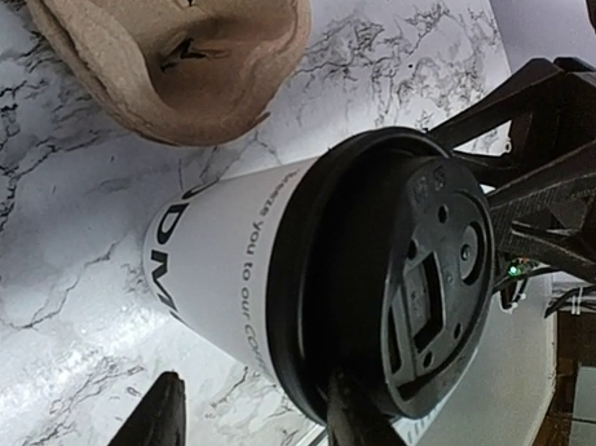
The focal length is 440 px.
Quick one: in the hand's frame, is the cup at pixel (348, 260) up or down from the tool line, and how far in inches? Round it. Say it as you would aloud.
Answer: one inch up
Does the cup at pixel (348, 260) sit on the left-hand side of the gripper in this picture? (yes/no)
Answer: no
